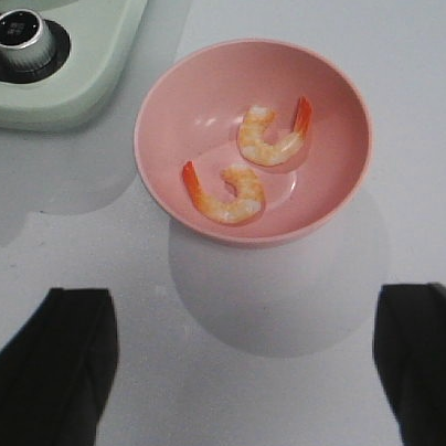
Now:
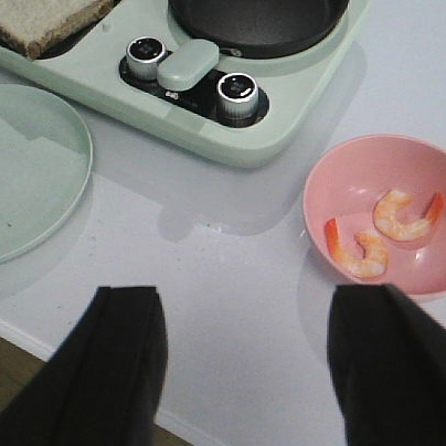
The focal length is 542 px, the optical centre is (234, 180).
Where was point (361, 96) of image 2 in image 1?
[198, 3]
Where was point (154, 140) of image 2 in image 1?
out of view
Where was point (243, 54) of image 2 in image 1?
out of view
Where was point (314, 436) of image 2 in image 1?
[220, 429]
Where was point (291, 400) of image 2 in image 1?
[186, 394]
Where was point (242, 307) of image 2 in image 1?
hidden
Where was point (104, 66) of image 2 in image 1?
out of view
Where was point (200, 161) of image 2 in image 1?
[16, 134]
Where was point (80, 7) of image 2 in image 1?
out of view
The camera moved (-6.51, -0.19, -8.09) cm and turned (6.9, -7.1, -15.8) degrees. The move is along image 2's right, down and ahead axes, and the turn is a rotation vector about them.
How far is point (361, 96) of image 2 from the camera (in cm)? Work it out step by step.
In image 1: (198, 3)
Lens distortion: small
Without the rotation = (198, 3) rotated by (-6.9, 7.1, 15.8) degrees = (304, 78)
Parallax in x = 304 - 361 = -57 px
Pixels from centre = 304 - 234 = 70 px
Depth = (focal length × move right - pixels from centre × move ahead) / parallax = (542 × (-6.51) - 70 × (-8.09)) / (-57) = (-3528.42 - (-566.3)) / (-57) = -2962.12 / (-57) = 52.0 cm
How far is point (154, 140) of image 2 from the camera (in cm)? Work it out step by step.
In image 1: out of view, so can't triangulate
Estimated depth ≈ 49.0 cm
